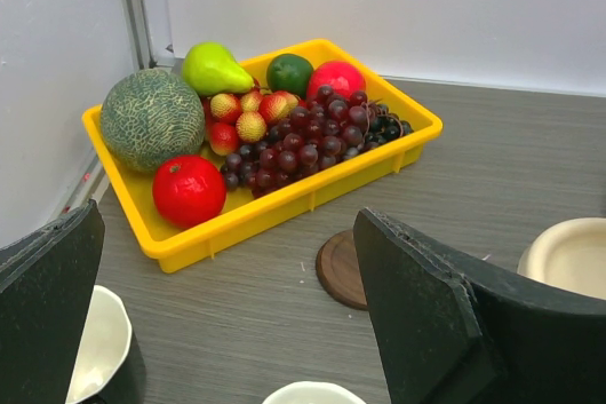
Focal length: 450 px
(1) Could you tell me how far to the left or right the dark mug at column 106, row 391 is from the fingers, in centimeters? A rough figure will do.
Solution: left 8 cm
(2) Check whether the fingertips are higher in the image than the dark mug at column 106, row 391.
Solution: yes
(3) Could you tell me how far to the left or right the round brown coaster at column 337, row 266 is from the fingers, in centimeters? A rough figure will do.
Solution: right 10 cm
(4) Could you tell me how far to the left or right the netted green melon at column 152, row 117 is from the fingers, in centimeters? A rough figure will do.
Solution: left 9 cm
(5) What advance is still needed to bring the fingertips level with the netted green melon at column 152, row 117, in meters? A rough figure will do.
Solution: 0.26 m
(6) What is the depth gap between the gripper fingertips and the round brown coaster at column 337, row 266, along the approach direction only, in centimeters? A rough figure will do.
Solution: 12 cm
